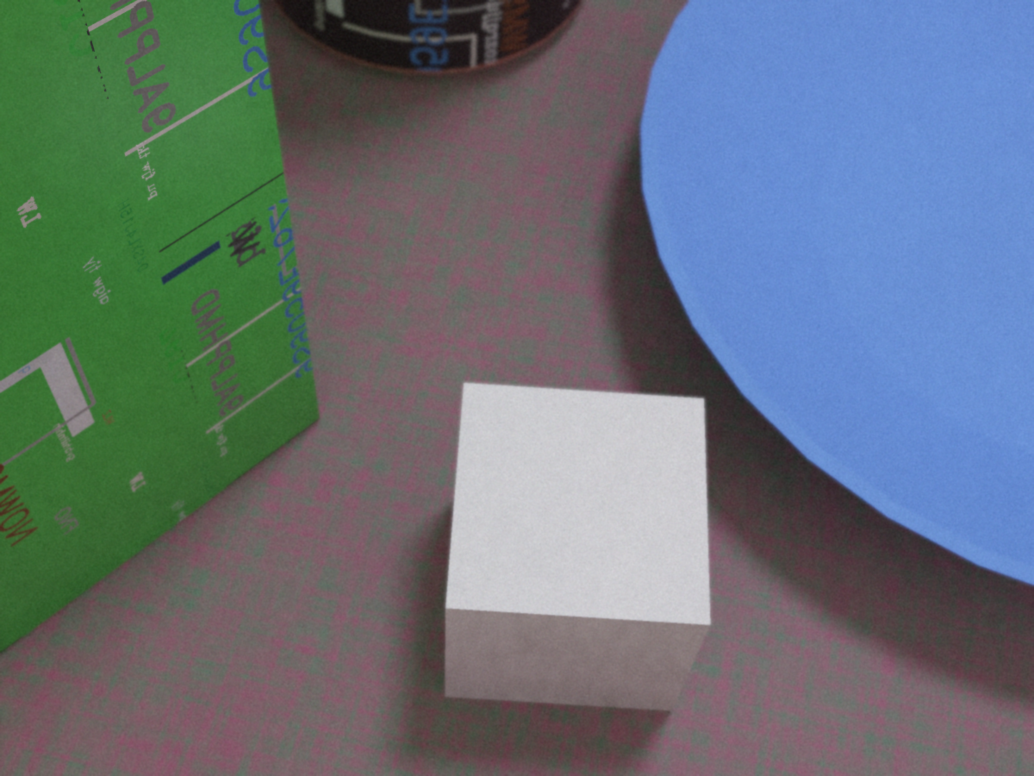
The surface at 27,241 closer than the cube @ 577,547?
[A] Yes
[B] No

[A]

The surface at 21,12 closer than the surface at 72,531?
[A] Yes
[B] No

[A]

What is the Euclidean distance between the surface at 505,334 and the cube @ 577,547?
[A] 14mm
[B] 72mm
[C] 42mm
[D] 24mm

[B]

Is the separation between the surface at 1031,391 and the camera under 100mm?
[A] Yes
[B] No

[B]

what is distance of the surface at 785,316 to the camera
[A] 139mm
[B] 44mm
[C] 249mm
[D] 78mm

[C]

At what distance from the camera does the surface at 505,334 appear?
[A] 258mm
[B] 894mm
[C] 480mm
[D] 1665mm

[A]

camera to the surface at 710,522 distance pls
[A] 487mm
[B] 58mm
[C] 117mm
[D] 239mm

[D]

